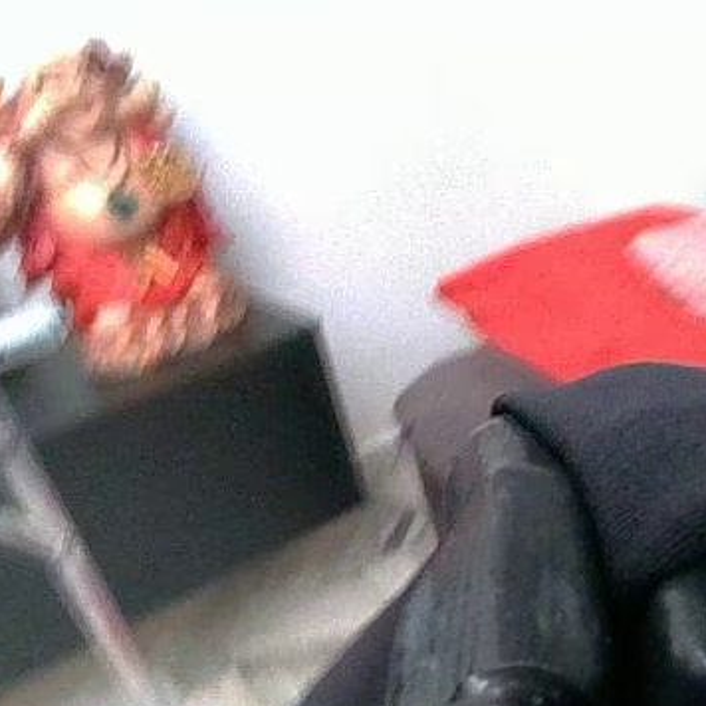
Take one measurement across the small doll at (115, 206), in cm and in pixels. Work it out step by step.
Real size: about 25.5 cm
Endpoints: (19, 243), (199, 175)
Size in the image = sqrt((199 - 19)^2 + (243 - 175)^2) = 192 px
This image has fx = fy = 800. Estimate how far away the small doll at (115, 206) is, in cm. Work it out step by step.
Depth = focal length * real size / size in the image = 800 * 25.5 / 192 = 106.2 cm
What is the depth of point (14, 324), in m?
0.539
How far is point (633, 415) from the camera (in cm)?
7.7
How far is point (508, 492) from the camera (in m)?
0.066
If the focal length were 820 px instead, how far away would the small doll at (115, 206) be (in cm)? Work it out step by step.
Depth = focal length * real size / size in the image = 820 * 25.5 / 192 = 108.9 cm
